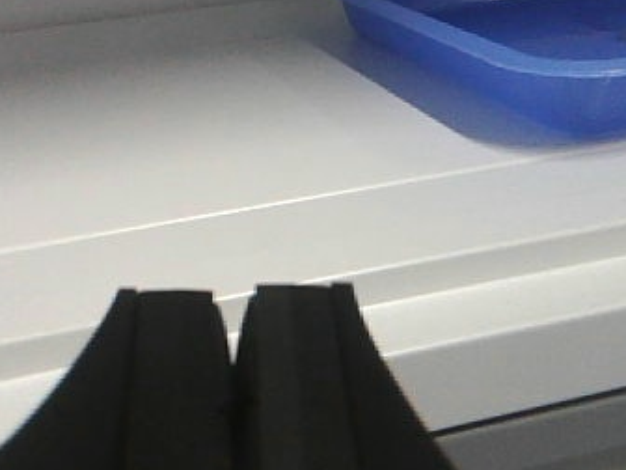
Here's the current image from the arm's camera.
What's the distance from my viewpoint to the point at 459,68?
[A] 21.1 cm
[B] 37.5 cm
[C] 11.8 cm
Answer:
[B] 37.5 cm
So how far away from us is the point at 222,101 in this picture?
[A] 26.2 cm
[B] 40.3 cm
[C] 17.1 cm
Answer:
[B] 40.3 cm
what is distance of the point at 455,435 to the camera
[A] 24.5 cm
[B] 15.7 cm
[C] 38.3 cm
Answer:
[A] 24.5 cm
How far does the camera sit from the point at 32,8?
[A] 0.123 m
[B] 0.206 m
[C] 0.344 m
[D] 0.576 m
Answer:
[D] 0.576 m
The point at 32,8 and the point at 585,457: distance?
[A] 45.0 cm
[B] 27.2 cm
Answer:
[A] 45.0 cm
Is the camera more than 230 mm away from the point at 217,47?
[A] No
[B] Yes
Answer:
[B] Yes
